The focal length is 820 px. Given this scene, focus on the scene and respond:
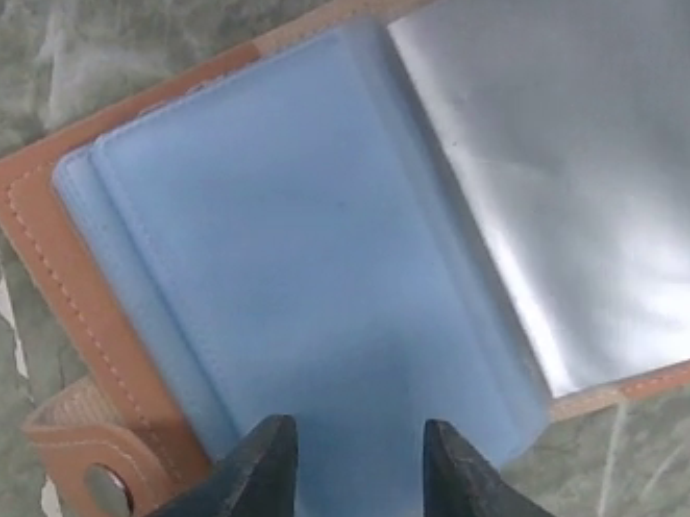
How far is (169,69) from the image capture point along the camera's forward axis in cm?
16.2

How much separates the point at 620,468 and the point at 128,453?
124mm

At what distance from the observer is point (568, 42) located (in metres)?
0.155

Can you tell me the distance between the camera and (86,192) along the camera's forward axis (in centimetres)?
14.8

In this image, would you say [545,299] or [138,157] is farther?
[545,299]

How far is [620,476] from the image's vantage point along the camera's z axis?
0.666ft

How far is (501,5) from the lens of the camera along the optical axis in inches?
6.18

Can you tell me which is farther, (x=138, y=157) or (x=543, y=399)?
(x=543, y=399)

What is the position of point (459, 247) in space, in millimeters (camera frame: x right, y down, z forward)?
(23, -2, 167)

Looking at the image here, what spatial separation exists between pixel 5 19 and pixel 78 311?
0.177 feet

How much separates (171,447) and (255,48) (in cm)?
7.9

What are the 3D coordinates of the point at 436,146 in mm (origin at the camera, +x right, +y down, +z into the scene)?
(19, -22, 167)

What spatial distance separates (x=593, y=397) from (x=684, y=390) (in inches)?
1.77

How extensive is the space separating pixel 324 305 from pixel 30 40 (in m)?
0.072

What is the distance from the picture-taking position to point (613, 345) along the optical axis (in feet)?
0.557

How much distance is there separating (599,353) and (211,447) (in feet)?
0.272

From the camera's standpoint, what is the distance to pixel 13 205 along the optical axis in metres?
0.149

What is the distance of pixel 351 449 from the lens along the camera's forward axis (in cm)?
16.0

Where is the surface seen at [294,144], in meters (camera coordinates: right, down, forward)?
(-0.009, -0.021, 0.155)

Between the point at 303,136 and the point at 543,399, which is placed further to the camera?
the point at 543,399

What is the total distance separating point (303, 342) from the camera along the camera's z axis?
15.6 centimetres
